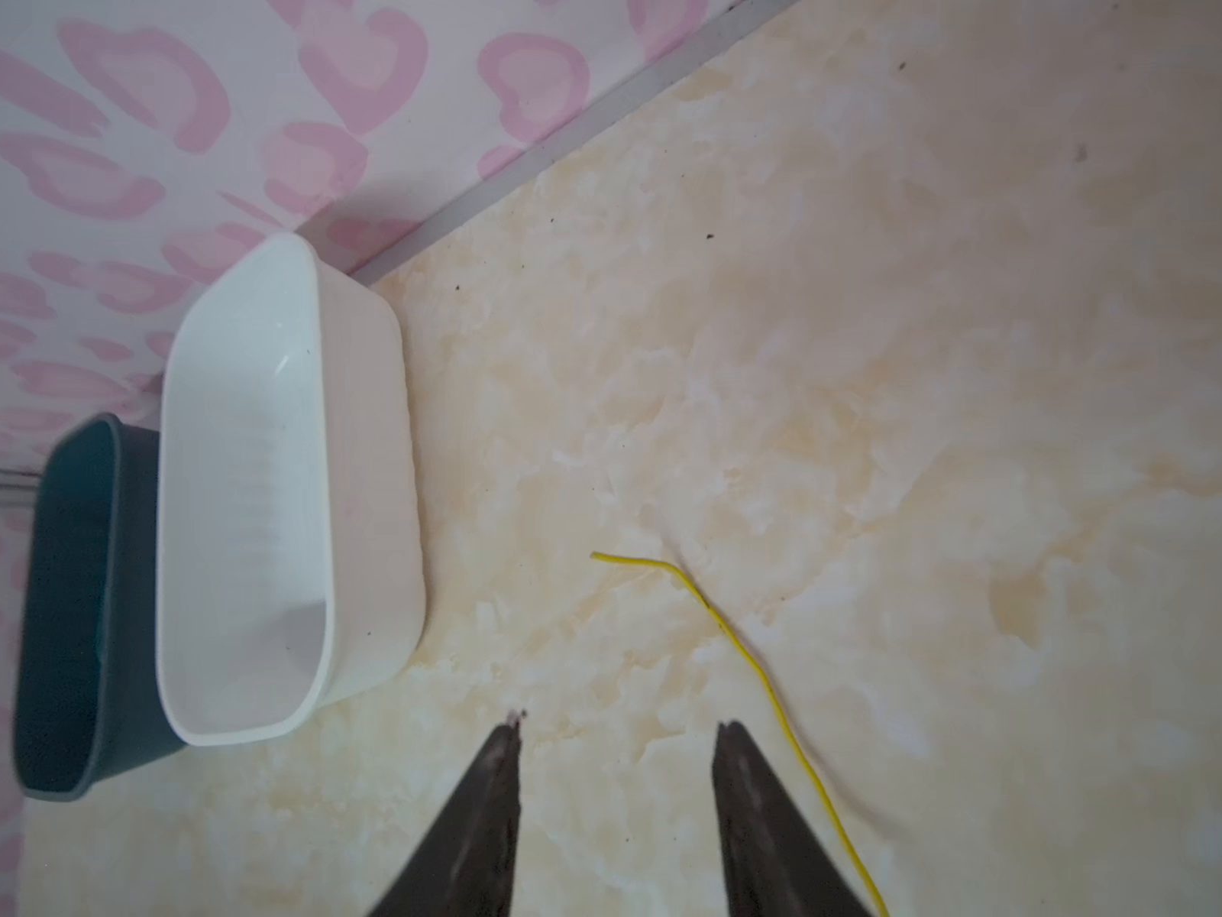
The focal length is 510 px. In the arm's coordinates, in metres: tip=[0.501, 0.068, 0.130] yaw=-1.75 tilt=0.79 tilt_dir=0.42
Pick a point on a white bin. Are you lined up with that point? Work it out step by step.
White bin: pixel (290, 578)
Spot straight below the gripper: (761, 647)
Offset right in the picture ≈ -0.313 m
Offset up in the picture ≈ 0.019 m
Picture right, in the arm's axes = (cos(yaw), sin(yaw)) = (cos(-1.75), sin(-1.75)) = (-0.178, -0.984)
Picture up, in the arm's axes = (-sin(yaw), cos(yaw)) = (0.984, -0.178)
Move = offset right · picture right + offset up · picture up = -0.313 · (-0.178, -0.984) + 0.019 · (0.984, -0.178) = (0.074, 0.305) m
Goal = tip + move = (0.501, 0.068) + (0.074, 0.305) = (0.575, 0.373) m
Distance to move = √(0.074² + 0.305²) = 0.314 m
Lined up (within 0.02 m)? 0.314 ≥ 0.02, so no
